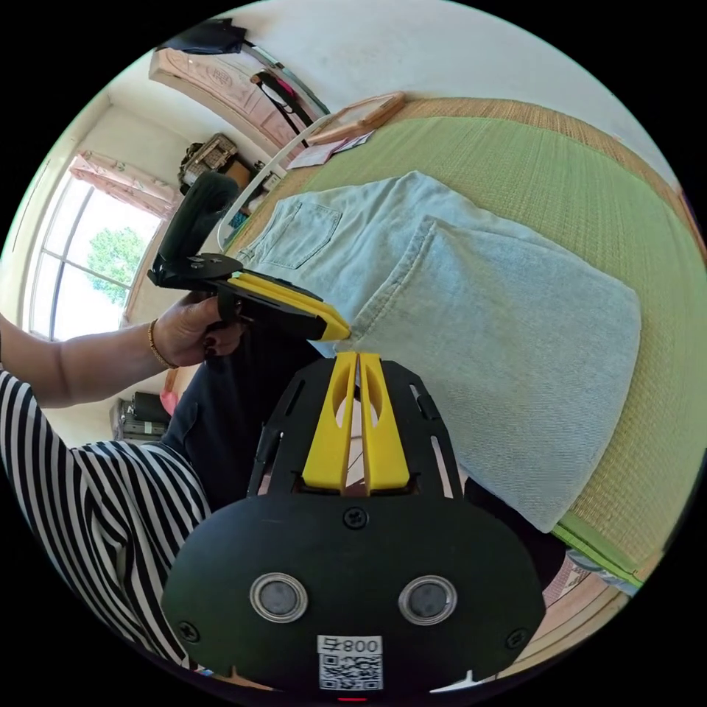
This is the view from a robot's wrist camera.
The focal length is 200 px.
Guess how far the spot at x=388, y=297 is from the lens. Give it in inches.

Looks like 11.3 inches.

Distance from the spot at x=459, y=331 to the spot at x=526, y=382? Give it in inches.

Around 4.0 inches, point to point.

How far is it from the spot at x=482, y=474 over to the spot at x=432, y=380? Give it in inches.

That's roughly 5.0 inches.

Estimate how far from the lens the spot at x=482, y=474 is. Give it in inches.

About 7.2 inches.

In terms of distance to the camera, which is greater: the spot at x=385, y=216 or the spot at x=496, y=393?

The spot at x=385, y=216, it's more distant.

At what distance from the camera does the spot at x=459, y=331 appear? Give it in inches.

It's roughly 9.1 inches from the lens.

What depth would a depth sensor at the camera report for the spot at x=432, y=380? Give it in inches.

Maybe 9.4 inches.

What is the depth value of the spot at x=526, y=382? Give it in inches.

Estimated at 7.1 inches.

